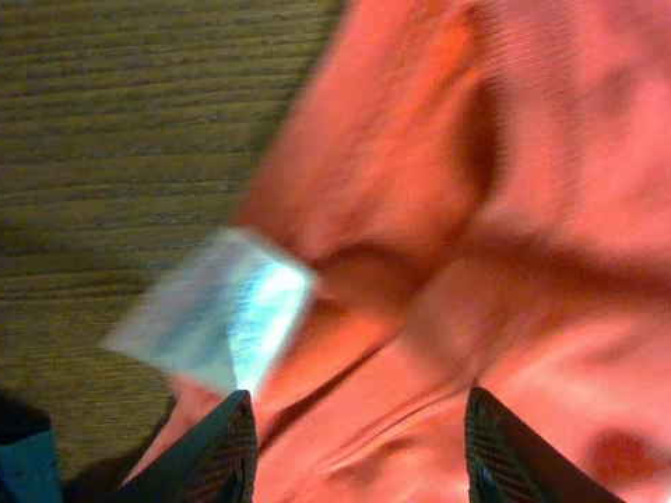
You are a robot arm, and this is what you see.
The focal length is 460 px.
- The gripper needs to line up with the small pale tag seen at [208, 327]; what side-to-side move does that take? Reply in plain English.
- It comes to 0.042 m left.
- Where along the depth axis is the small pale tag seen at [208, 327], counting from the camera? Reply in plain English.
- About 0.126 m.
